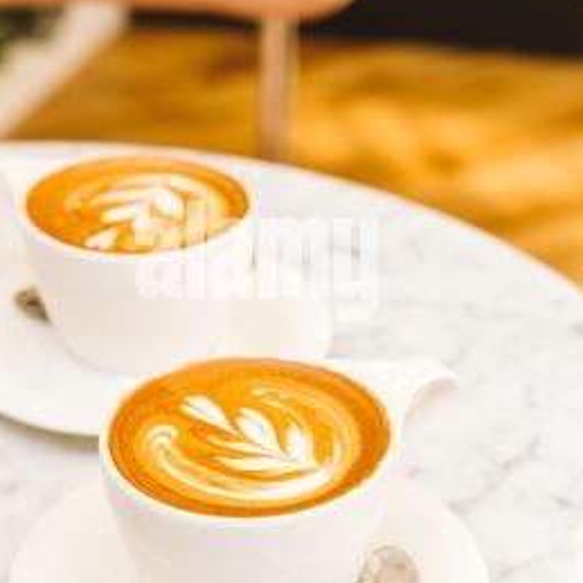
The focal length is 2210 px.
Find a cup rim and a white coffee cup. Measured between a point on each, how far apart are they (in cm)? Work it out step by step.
Cup rim: at (248, 518), depth ≈ 69.3 cm
White coffee cup: at (266, 548), depth ≈ 69.6 cm
Gap across the image ≈ 1.1 cm
Depth gap = 69.6 - 69.3 = 0.3 cm
Distance = sqrt(gap across the image^2 + depth gap^2) = sqrt(1.1^2 + 0.3^2) = 1.1 cm
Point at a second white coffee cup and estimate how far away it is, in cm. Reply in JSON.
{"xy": [129, 289], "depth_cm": 84.8}
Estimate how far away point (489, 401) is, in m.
0.89
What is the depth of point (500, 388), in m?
0.90
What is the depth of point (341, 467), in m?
0.72
